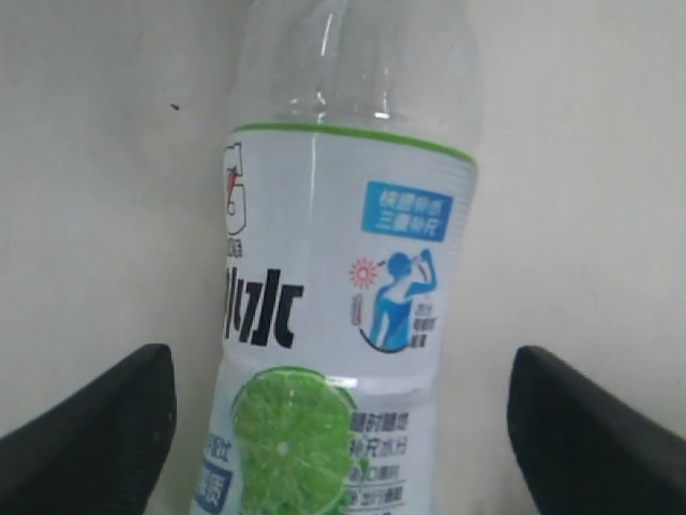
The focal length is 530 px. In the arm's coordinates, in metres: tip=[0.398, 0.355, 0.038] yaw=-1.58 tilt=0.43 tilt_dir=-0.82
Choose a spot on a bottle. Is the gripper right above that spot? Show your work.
Bottle: at (356, 99)
Spot straight below the gripper: (348, 385)
Error right in the picture: about 0.003 m
Error up in the picture: about 0.066 m
Picture right, in the arm's axes = (cos(yaw), sin(yaw)) = (cos(-1.58), sin(-1.58)) = (-0.009, -1.000)
Picture up, in the arm's axes = (-sin(yaw), cos(yaw)) = (1.000, -0.009)
Move = error right * picture right + error up * picture up = 0.003 * (-0.009, -1.000) + 0.066 * (1.000, -0.009) = (0.066, -0.004) m
Goal = tip + move = (0.398, 0.355) + (0.066, -0.004) = (0.464, 0.351) m
Distance to move = sqrt(0.066^2 + (-0.004)^2) = 0.066 m
Lined up (within 0.02 m)? 0.066 >= 0.02, so no
